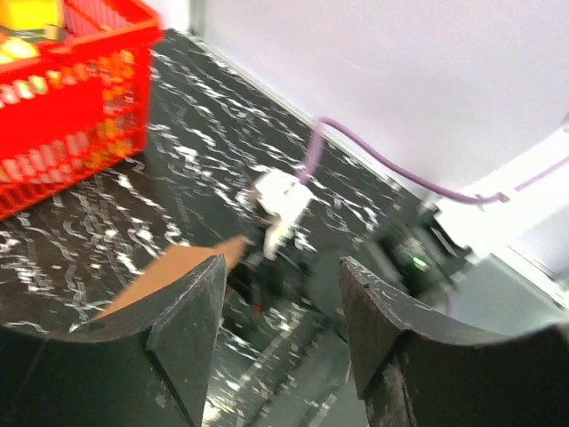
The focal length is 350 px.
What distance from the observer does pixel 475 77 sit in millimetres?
562

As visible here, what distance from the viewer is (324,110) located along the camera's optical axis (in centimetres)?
78.3

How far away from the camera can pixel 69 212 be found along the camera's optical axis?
522 millimetres

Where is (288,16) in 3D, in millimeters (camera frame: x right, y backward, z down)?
(6, -715, -416)

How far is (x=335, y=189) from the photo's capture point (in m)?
0.67

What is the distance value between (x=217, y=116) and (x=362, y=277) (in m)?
0.66

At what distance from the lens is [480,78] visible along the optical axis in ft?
1.83

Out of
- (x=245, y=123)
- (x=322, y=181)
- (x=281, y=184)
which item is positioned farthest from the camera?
(x=245, y=123)

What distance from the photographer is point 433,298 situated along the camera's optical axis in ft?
1.04

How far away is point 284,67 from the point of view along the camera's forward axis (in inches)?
31.01

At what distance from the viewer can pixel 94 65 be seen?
41.5 centimetres

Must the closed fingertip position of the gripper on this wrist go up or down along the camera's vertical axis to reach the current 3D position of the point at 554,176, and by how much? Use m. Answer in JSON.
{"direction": "up", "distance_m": 0.054}

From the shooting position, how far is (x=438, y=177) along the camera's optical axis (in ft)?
2.30

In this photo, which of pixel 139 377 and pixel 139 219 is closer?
pixel 139 377

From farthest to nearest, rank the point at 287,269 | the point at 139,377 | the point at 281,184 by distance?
the point at 287,269 → the point at 281,184 → the point at 139,377

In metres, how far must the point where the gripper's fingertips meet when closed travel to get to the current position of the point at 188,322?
0.06

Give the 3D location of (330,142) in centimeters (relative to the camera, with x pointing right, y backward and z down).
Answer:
(9.6, -74.7, -15.9)

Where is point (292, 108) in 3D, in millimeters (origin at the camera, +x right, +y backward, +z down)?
(14, -783, -243)

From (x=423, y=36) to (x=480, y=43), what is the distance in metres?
0.09

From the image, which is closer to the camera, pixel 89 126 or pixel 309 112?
pixel 89 126

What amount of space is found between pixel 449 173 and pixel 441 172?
0.01 metres

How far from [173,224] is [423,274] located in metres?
0.39

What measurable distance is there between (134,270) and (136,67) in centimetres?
28.1

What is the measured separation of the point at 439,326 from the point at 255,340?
0.44 metres

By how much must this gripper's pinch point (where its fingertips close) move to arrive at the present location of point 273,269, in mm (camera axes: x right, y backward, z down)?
(-11, -201, 34)

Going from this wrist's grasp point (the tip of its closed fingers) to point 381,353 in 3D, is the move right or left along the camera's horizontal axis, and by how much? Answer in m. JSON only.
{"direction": "right", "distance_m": 0.026}
